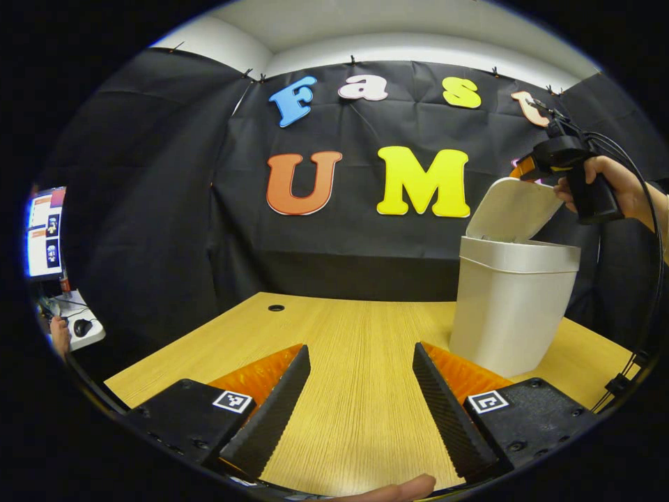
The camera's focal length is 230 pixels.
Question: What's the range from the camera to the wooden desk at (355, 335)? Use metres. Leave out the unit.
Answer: 0.48

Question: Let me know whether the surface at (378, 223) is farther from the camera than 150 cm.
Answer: no

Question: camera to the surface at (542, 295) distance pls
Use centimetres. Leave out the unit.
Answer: 20

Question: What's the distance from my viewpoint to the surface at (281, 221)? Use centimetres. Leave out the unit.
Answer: 78

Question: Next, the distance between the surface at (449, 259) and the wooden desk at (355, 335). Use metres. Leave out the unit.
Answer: 0.43

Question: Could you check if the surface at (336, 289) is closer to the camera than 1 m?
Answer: yes

